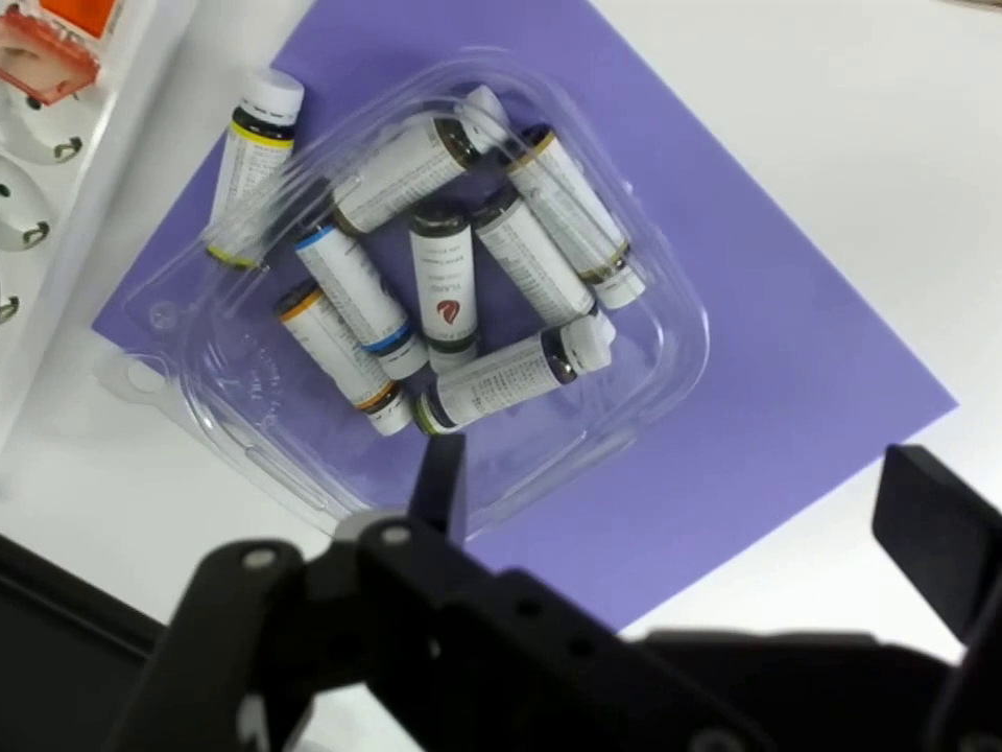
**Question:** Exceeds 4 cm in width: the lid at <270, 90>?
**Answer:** No.

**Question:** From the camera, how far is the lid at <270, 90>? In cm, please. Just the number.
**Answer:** 29.5

